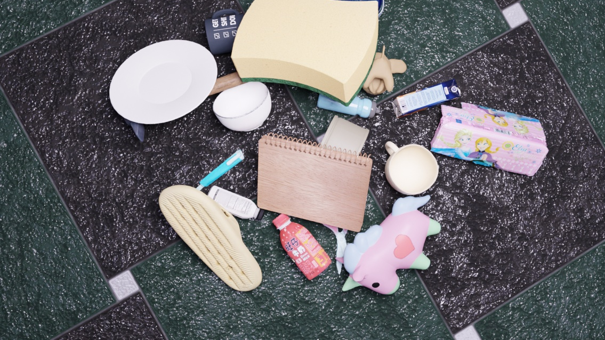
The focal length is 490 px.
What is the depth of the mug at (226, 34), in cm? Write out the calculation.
Opposite edges: (223, 9), (223, 53)
Real size across the view ≈ 9.0 cm
Size in the image = 53 - 9 = 44 px
Depth = focal length · real size / size in the image = 490 · 9.0 / 44 = 100.2 cm
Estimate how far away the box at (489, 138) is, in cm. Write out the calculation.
Opposite edges: (438, 124), (548, 151)
Real size across the view ≈ 24.0 cm
Size in the image = √((548 - 438)² + (151 - 124)²) = 113 px
Depth = focal length · real size / size in the image = 490 · 24.0 / 113 = 104.1 cm
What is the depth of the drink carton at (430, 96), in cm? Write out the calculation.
Opposite edges: (393, 109), (458, 87)
Real size across the view ≈ 14.2 cm
Size in the image = √((458 - 393)² + (109 - 87)²) = 69 px
Depth = focal length · real size / size in the image = 490 · 14.2 / 69 = 100.8 cm
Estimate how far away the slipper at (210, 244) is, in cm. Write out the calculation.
Opposite edges: (169, 186), (260, 284)
Real size across the view ≈ 25.7 cm
Size in the image = √((260 - 169)² + (284 - 186)²) = 134 px
Depth = focal length · real size / size in the image = 490 · 25.7 / 134 = 94.0 cm
